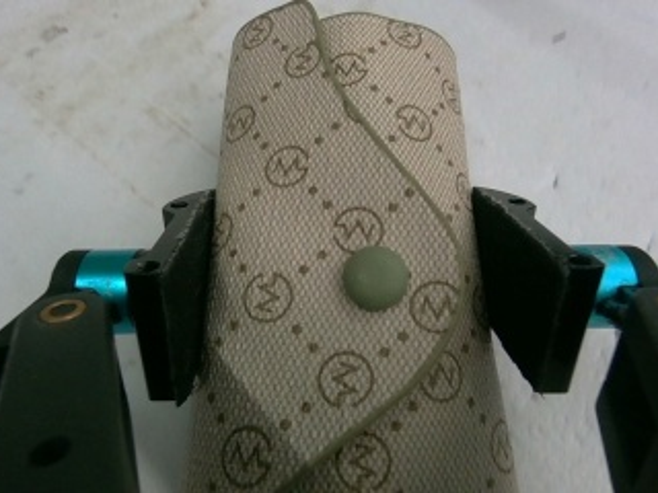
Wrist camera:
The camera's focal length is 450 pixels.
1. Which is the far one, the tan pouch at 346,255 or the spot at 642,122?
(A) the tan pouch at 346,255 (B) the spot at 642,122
(B)
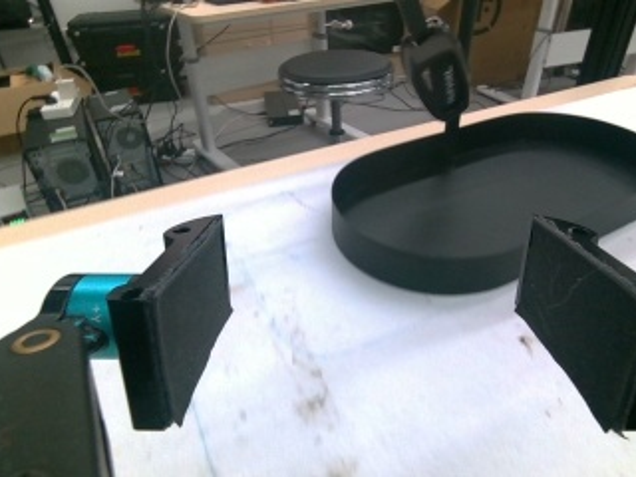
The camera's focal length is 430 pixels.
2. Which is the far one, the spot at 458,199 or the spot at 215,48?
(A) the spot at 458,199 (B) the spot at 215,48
(B)
